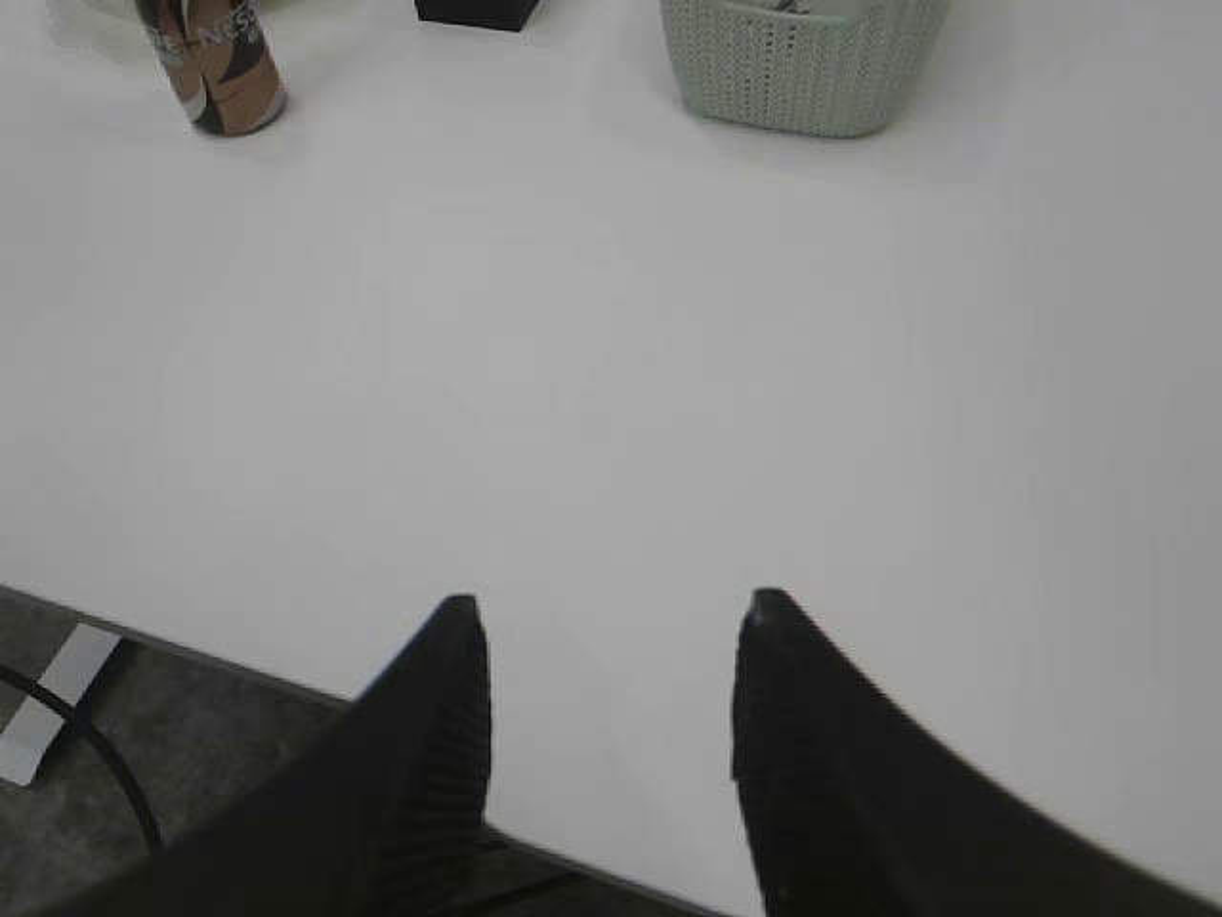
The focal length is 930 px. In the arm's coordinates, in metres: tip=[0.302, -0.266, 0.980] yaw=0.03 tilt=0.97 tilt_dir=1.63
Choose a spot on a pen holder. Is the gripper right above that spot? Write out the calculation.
Pen holder: pixel (829, 67)
Going straight down, the gripper lands at: (622, 848)
Offset right in the picture ~ 0.113 m
Offset up in the picture ~ 0.356 m
Picture right, in the arm's axes = (cos(yaw), sin(yaw)) = (cos(0.03), sin(0.03)) = (1.000, 0.030)
Picture up, in the arm's axes = (-sin(yaw), cos(yaw)) = (-0.030, 1.000)
Move = offset right * picture right + offset up * picture up = 0.113 * (1.000, 0.030) + 0.356 * (-0.030, 1.000) = (0.102, 0.359) m
Target = tip + move = (0.302, -0.266) + (0.102, 0.359) = (0.404, 0.093) m
Length of the move = sqrt(0.102**2 + 0.359**2) = 0.373 m
Lined up (within 0.02 m)? 0.373 >= 0.02, so no
